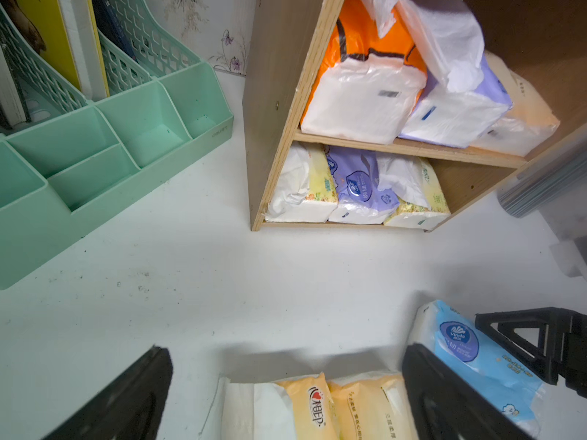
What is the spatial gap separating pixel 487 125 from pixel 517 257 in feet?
1.258

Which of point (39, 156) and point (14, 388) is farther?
point (39, 156)

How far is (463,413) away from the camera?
0.217ft

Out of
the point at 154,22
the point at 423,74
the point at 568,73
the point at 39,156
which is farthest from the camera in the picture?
the point at 154,22

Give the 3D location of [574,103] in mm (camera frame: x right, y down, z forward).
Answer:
(299, -117, 266)

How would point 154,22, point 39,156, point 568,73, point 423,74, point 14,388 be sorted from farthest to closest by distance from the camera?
point 154,22 > point 568,73 > point 39,156 > point 14,388 > point 423,74

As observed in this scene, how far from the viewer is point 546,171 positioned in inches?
19.34

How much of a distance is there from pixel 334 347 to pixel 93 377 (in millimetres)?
248

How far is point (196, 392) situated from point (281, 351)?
0.310 feet

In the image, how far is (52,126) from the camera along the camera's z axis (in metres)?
0.238

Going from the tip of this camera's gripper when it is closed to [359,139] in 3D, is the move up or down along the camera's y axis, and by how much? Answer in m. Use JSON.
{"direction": "up", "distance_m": 0.116}

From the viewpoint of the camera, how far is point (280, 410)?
0.209 metres

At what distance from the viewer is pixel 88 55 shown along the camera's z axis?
302 mm

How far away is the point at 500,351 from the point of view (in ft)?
0.974

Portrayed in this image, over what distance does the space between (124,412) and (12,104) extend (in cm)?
41.1

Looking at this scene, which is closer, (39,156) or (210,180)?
(39,156)

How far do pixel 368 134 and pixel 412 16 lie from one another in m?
0.080

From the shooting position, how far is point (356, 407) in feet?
0.772

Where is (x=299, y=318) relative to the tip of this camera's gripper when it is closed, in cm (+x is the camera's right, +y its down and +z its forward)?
(0.9, 6.5, 21.3)

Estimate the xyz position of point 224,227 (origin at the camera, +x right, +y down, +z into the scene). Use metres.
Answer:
(-0.095, 0.009, 0.337)

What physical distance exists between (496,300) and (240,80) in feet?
1.982

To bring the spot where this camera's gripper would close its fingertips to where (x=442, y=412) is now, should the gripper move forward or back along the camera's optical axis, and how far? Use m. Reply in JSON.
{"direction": "back", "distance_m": 0.021}

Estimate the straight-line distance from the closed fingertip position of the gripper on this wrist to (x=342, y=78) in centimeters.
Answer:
16.3

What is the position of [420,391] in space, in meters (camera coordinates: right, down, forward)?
(0.043, 0.054, 0.085)

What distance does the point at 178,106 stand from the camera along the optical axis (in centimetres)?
36.0

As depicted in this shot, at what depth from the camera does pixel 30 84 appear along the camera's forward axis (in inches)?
13.26

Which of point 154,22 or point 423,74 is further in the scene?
point 154,22
